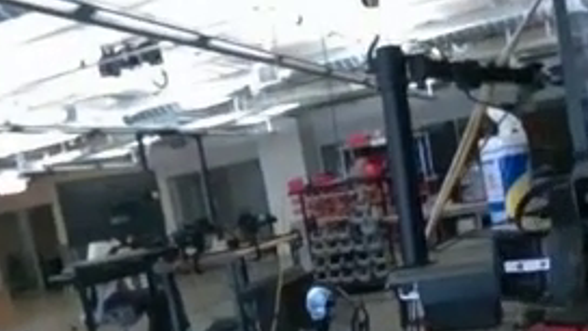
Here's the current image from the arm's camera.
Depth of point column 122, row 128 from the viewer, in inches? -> Close to 186.2 in.
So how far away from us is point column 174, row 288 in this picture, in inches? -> Looks like 153.1 in.
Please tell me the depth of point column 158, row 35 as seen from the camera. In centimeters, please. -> Approximately 431.8 cm.
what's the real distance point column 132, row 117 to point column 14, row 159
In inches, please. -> Around 32.6 in.
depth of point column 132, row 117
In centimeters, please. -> I'd say 477.4 cm.
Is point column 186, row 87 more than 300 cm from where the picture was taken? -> Yep
